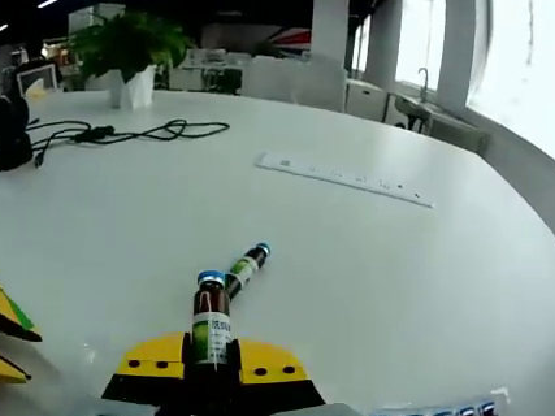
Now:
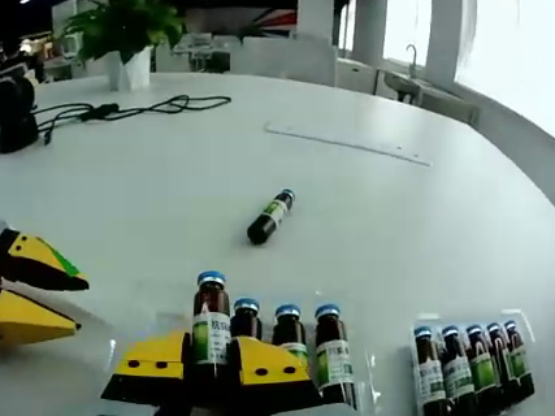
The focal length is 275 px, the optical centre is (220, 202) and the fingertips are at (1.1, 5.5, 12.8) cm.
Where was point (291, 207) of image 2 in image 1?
[264, 263]
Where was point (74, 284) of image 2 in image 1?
[29, 336]
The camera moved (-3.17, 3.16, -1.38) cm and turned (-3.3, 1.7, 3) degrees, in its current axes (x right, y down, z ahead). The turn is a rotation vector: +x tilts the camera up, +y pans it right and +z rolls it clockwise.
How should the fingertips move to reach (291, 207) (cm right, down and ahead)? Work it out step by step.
Match in image 1: (264, 263)
Lens distortion: small
With the camera's turn undone = (264, 263) rotated by (3.3, -1.7, -3) degrees = (258, 244)
Parallax in y = 244 − 207 = 37 px
Pixels from centre = 244 − 202 = 42 px
Depth = (focal length × move down − pixels from centre × move ahead) ÷ parallax = (275 × 3.16 − 42 × (-1.38)) ÷ 37 = (869 − (-57.96)) ÷ 37 = 926.96 ÷ 37 = 25.1 cm
Right of the camera ≈ 6.7 cm
Down from the camera ≈ 0.5 cm
Offset = (right, down, depth) − fingertips = (6.7, 0.5, 25.1) − (1.1, 5.5, 12.8) = (5.6, -5.0, 12.3) cm
Would the fingertips close on that exact spot? no
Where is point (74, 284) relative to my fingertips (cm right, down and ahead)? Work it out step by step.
Match in image 1: (29, 336)
Lens distortion: too large to triangulate
Depth by eye ≈ 13.6 cm
Right of the camera ≈ -8.3 cm
Down from the camera ≈ 4.7 cm
Offset = (right, down, depth) − fingertips = (-8.3, 4.7, 13.6) − (1.1, 5.5, 12.8) = (-9.4, -0.8, 0.8) cm
Would the fingertips close on that exact spot? no
